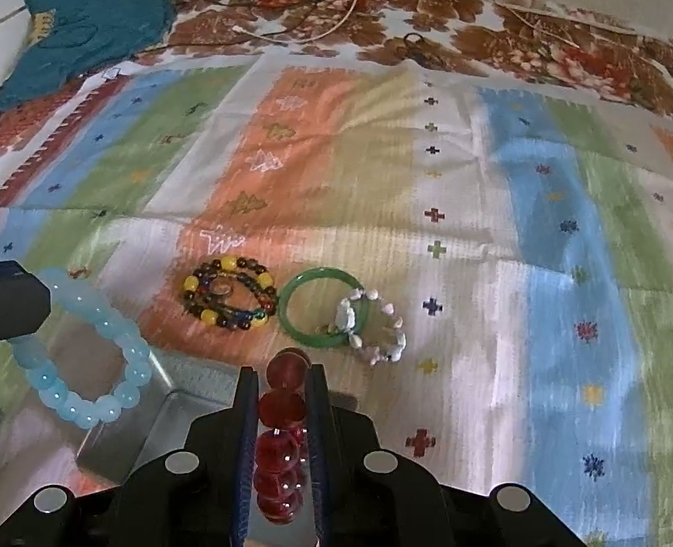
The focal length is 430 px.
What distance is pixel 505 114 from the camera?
0.55 m

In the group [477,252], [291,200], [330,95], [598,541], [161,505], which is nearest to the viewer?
[161,505]

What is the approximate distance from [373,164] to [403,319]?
202mm

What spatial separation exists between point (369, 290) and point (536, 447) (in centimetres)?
17.6

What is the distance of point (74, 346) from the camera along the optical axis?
0.30 m

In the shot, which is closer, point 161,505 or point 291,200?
point 161,505

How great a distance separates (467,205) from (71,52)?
84.2cm

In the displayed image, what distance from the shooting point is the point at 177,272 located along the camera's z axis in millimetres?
367

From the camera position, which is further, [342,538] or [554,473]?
[554,473]

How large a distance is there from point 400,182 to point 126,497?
1.352ft

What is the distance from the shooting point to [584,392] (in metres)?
0.28

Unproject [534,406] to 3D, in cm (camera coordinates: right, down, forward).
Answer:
(14.8, 9.6, 28.1)

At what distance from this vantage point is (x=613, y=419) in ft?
0.88

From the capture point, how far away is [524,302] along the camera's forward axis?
33.5 cm

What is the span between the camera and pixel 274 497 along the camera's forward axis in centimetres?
11.8

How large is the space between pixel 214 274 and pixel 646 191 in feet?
1.78

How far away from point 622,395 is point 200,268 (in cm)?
37.7

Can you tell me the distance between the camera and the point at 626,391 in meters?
0.28

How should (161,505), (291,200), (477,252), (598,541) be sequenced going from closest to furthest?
(161,505) < (598,541) < (477,252) < (291,200)

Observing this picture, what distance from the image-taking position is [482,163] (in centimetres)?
46.5

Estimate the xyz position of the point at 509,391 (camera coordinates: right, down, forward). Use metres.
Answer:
(0.129, 0.085, 0.289)

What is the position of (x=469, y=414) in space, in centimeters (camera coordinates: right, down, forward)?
(9.4, 9.6, 27.5)

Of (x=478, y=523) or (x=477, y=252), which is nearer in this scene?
(x=478, y=523)
